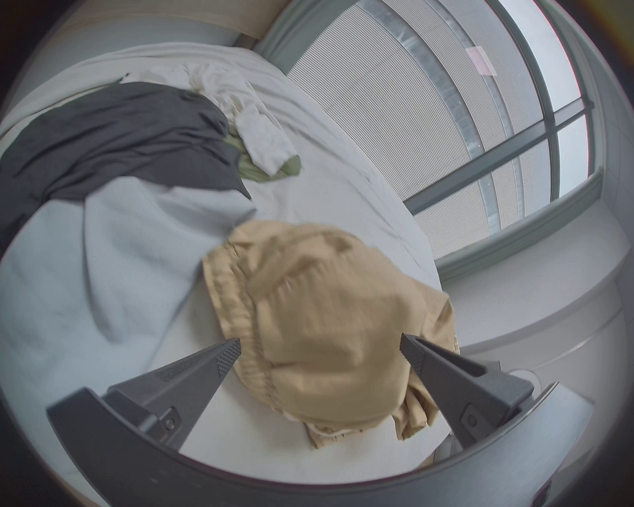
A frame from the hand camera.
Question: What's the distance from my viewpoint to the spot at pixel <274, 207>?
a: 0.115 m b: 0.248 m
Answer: b

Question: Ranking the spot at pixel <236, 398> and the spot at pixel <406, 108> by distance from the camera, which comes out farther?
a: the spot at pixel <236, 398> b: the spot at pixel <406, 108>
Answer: b

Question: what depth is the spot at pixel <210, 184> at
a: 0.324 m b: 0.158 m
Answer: b

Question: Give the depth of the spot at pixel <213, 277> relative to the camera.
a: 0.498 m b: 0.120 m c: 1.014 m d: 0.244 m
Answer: b

